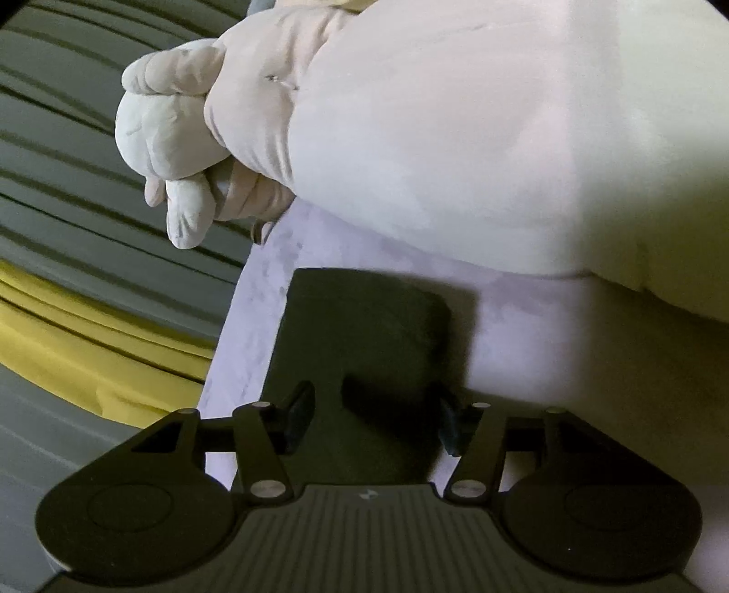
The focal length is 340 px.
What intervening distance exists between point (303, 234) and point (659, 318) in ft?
1.023

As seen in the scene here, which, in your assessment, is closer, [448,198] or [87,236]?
[448,198]

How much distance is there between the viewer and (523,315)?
0.447 ft

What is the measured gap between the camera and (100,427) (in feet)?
3.024

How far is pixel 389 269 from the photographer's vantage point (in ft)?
0.698

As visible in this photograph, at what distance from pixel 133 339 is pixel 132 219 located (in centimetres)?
42.8

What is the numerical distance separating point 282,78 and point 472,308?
20.1 cm

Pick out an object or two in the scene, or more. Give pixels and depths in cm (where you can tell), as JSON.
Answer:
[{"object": "bed", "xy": [523, 346], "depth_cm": 13.2}, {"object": "large white plush toy", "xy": [455, 136]}]

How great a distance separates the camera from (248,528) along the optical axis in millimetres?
46

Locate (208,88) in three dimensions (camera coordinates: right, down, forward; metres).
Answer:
(-0.148, -0.201, 0.227)

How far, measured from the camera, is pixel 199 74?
20.7 centimetres

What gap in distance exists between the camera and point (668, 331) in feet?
0.281

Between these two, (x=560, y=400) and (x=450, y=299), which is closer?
(x=560, y=400)

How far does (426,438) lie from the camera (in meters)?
0.142

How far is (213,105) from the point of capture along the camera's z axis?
8.93 inches

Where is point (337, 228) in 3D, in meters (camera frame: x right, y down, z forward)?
(-0.032, -0.073, 0.282)

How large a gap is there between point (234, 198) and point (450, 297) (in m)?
0.320
